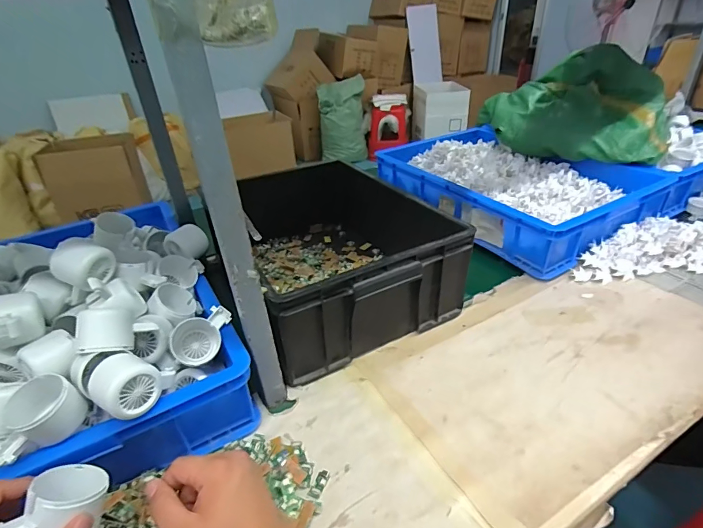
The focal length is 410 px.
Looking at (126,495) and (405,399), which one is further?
(405,399)

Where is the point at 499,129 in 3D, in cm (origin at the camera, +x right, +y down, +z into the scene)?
(40.0, -36.4, 110.4)

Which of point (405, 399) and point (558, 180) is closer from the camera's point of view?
point (405, 399)

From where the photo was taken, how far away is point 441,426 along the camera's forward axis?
53.4 centimetres

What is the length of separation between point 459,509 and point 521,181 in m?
0.793

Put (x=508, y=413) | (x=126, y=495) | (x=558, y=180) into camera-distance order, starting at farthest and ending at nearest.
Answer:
1. (x=558, y=180)
2. (x=508, y=413)
3. (x=126, y=495)

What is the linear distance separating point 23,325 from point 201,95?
1.026 ft

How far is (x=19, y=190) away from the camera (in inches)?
84.93

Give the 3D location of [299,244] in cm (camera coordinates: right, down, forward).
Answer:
(-12.3, -4.6, 94.7)

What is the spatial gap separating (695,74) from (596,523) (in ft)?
6.475

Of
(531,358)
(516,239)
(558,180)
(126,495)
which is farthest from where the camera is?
(558,180)

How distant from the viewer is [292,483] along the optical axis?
47.0 cm

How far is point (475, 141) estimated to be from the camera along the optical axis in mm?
1223

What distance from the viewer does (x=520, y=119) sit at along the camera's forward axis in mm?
1072

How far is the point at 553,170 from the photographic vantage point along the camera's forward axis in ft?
3.474

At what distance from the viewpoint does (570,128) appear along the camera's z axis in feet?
3.351

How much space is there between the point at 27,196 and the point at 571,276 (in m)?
2.675

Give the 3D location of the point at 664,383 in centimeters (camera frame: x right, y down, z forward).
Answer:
(44.6, 17.0, 58.3)

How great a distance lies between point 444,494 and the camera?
458 millimetres

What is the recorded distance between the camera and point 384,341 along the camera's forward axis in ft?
2.210

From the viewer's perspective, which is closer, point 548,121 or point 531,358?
point 531,358

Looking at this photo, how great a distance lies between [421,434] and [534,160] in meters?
0.870

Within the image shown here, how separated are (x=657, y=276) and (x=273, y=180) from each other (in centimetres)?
80.8
